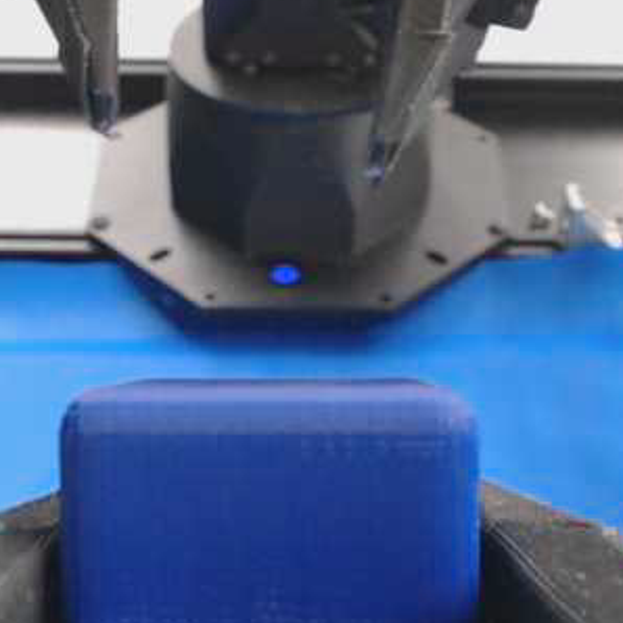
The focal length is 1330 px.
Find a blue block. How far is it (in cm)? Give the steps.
Position in the image: (272, 542)
Edges: (63, 580), (477, 580)
Span in the image = 477 − 63 = 414 px
True span ≈ 4.2 cm
Depth = focal length × true span / span in the image = 1330 × 4.2 / 414 = 13.5 cm
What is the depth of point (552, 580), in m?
0.120
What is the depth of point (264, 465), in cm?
13.5
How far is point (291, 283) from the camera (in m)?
0.595
